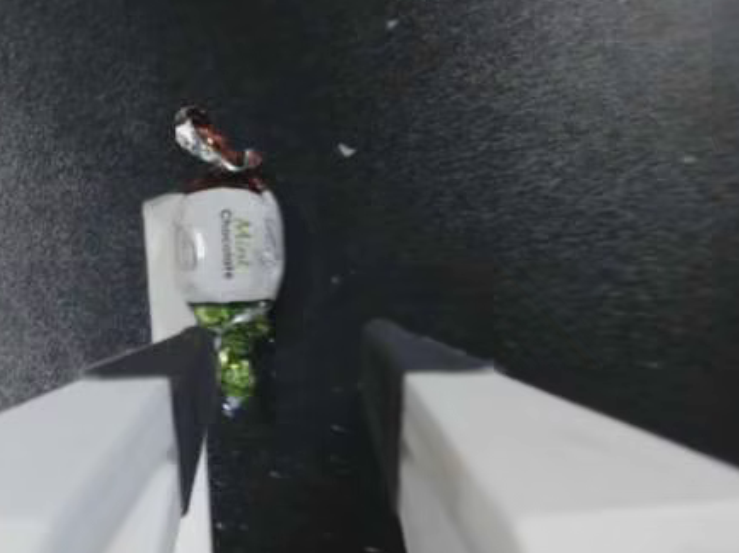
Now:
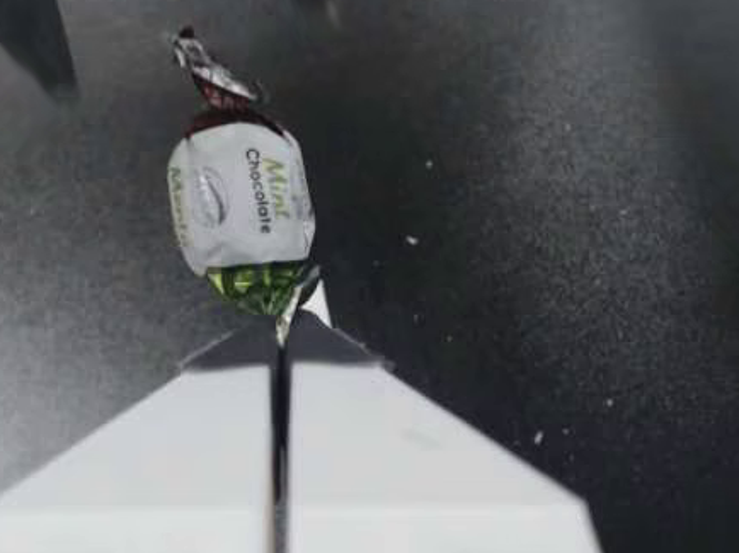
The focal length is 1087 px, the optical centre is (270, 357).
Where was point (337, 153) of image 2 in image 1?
out of view
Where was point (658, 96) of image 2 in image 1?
out of view
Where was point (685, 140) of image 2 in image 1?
out of view
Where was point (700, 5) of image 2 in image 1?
out of view
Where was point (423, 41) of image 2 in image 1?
out of view
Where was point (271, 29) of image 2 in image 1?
out of view
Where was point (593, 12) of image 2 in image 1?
out of view
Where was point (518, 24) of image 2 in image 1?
out of view
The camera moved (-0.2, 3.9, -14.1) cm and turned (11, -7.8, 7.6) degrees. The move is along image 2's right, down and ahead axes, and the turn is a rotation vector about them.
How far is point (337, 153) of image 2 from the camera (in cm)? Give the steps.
Match in image 1: out of view, so can't triangulate
Depth by eye ≈ 37.6 cm
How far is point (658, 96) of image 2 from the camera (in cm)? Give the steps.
Match in image 1: out of view, so can't triangulate
Depth by eye ≈ 36.1 cm
